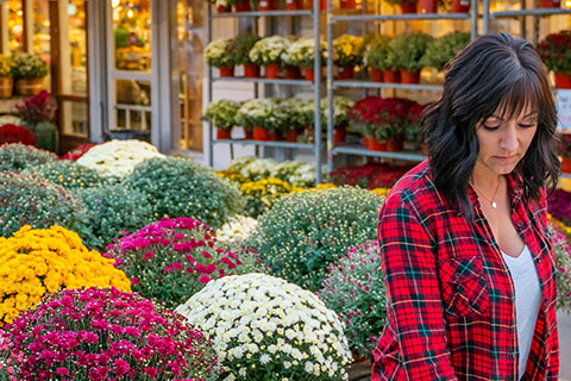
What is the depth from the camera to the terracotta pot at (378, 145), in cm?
873.4
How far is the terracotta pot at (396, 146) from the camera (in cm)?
864.1
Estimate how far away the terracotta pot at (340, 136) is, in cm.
939.8
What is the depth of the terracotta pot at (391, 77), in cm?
864.1
